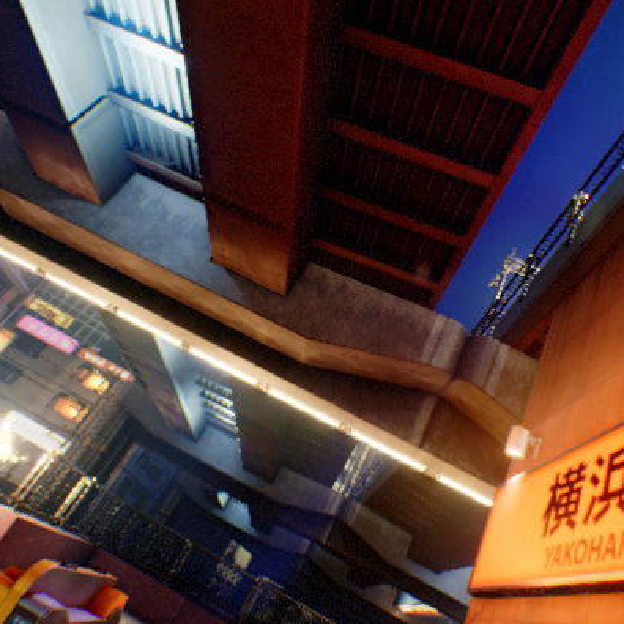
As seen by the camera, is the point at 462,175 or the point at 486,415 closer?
the point at 462,175

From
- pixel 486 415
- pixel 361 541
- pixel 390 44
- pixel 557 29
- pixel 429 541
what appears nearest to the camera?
pixel 557 29

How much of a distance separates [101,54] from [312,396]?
9.16 metres

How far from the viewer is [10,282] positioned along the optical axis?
3849 centimetres

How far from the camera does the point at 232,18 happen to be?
7132 millimetres

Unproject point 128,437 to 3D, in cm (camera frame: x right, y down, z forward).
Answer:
(-1193, 820, 3358)

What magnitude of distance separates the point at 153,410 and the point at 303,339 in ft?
78.8

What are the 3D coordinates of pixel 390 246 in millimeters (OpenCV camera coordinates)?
(1879, -1554, 11913)

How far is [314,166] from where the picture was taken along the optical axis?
987 cm

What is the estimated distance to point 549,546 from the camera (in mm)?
5487

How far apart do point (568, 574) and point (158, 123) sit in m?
11.4

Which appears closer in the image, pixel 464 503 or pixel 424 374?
pixel 424 374

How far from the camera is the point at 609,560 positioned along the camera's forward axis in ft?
14.2

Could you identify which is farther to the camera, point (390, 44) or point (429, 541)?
point (429, 541)

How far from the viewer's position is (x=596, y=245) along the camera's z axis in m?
9.68

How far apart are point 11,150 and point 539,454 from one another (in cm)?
1486

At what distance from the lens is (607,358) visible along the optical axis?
6.69 m

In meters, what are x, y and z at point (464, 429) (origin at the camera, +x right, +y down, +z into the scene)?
(3.86, 2.96, 12.59)

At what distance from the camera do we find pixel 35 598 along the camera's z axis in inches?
128

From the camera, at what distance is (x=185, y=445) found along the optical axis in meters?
32.2

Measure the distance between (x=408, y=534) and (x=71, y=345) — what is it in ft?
113

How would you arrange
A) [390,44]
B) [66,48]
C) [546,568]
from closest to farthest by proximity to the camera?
[546,568], [390,44], [66,48]

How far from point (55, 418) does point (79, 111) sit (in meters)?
39.7
